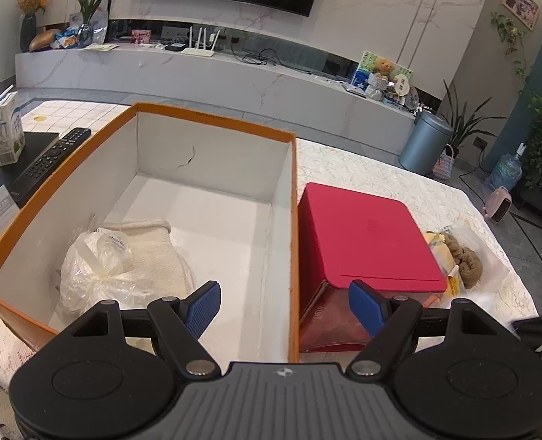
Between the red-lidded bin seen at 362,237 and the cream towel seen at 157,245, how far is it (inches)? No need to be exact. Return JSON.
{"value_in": 8}
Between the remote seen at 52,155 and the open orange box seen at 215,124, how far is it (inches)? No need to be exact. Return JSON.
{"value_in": 12}
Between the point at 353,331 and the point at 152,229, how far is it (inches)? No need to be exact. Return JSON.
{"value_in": 9}
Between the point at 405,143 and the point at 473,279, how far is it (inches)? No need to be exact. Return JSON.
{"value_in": 65}
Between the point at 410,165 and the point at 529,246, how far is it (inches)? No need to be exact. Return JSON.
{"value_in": 50}
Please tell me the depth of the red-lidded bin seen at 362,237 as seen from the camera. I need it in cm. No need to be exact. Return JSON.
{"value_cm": 24}
